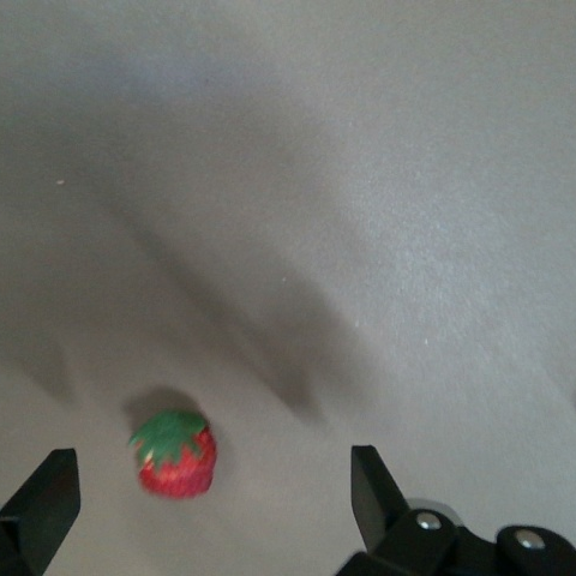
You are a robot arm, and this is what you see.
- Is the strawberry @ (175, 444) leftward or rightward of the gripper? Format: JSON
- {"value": "left"}
